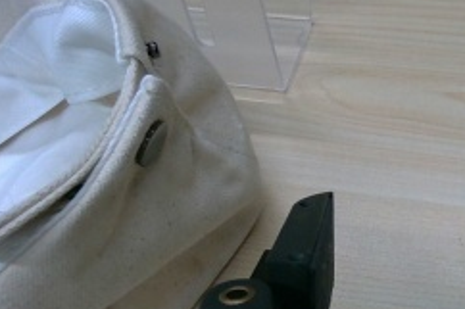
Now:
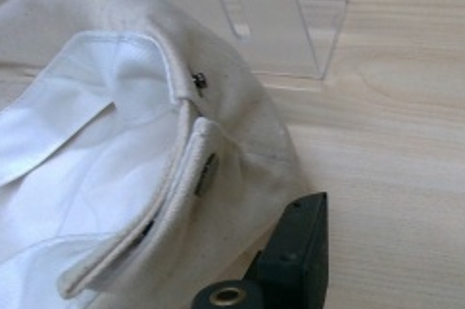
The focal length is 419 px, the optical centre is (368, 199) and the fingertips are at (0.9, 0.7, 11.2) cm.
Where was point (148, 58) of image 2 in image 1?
[96, 21]
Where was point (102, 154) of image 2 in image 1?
[39, 157]
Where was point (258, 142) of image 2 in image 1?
[214, 132]
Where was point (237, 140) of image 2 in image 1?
[190, 121]
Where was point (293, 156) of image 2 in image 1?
[251, 153]
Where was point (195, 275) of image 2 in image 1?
[130, 260]
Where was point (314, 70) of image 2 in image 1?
[277, 82]
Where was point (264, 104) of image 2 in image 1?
[222, 96]
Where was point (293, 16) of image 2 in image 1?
[259, 30]
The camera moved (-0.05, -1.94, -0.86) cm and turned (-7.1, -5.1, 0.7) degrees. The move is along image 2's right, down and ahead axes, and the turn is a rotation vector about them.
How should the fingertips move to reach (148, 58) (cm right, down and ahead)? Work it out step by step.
Same point in image 1: (96, 21)
Lens distortion: small
With the camera's turn undone = (96, 21) rotated by (7.1, 5.1, -0.7) degrees = (129, -29)
Parallax in y = -29 − 58 = -87 px
Pixels from centre = -29 − 199 = -228 px
Depth = (focal length × move down − pixels from centre × move ahead) ÷ parallax = (419 × (-1.94) − (-228) × (-0.86)) ÷ (-87) = (-812.86 − 196.08) ÷ (-87) = -1008.94 ÷ (-87) = 11.6 cm
Right of the camera = (x − centre x) × depth ÷ focal length = (148 − 368) × 11.6 ÷ 419 = -6.1 cm
Down from the camera = (y − centre y) × depth ÷ focal length = (58 − 199) × 11.6 ÷ 419 = -3.9 cm
From the fingertips = (right, down, depth) − fingertips = (-6.1, -3.9, 11.6) − (0.9, 0.7, 11.2) = (-7.0, -4.6, 0.4) cm
Would the fingertips close on that exact spot? no
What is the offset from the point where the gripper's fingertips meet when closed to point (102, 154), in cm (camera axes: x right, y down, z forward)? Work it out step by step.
Same point in image 1: (39, 157)
Lens distortion: small
With the camera's turn undone = (39, 157) rotated by (7.1, 5.1, -0.7) degrees = (89, 112)
Parallax in y = 112 − 154 = -42 px
Pixels from centre = 112 − 199 = -87 px
Depth = (focal length × move down − pixels from centre × move ahead) ÷ parallax = (419 × (-1.94) − (-87) × (-0.86)) ÷ (-42) = (-812.86 − 74.82) ÷ (-42) = -887.68 ÷ (-42) = 21.1 cm
Right of the camera = (x − centre x) × depth ÷ focal length = (102 − 368) × 21.1 ÷ 419 = -13.4 cm
Down from the camera = (y − centre y) × depth ÷ focal length = (154 − 199) × 21.1 ÷ 419 = -2.3 cm
From the fingertips = (right, down, depth) − fingertips = (-13.4, -2.3, 21.1) − (0.9, 0.7, 11.2) = (-14.3, -3.0, 9.9) cm
Would the fingertips close on that exact spot? no
